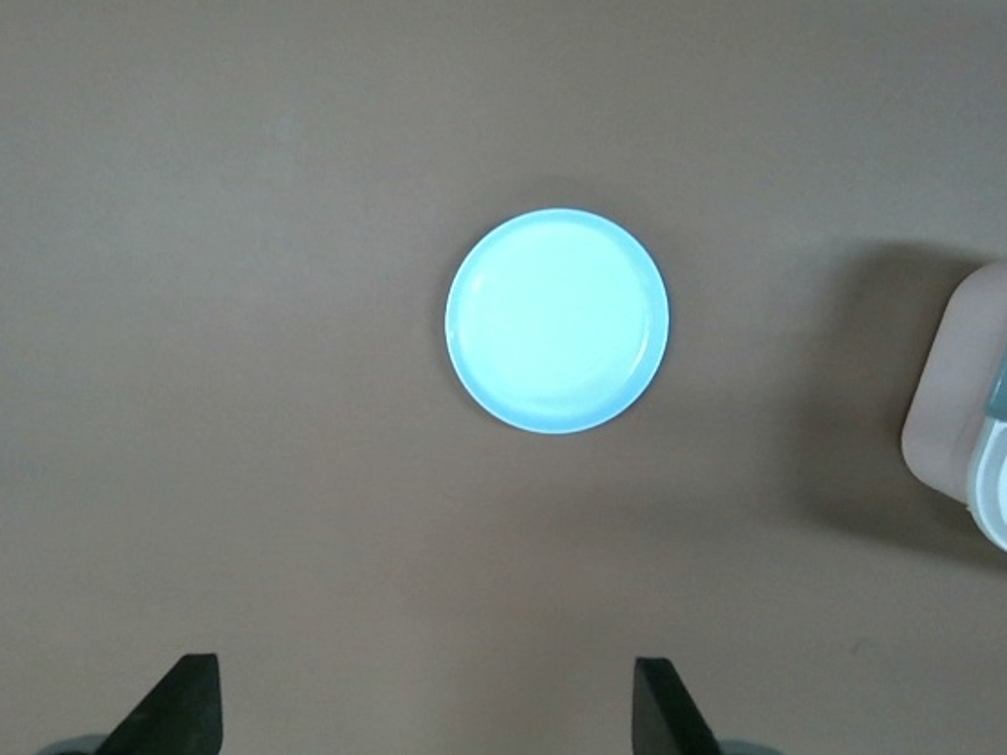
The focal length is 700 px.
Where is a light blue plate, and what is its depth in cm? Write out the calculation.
Location: (559, 306)
Edges: (557, 210), (557, 432)
Size in pixels = 432 - 210 = 222 px
True size ≈ 18.5 cm
Distance = focal length · true size / size in pixels = 700 · 18.5 / 222 = 58.3 cm
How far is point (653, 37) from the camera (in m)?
0.56
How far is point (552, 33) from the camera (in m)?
0.56
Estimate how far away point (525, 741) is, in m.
0.68
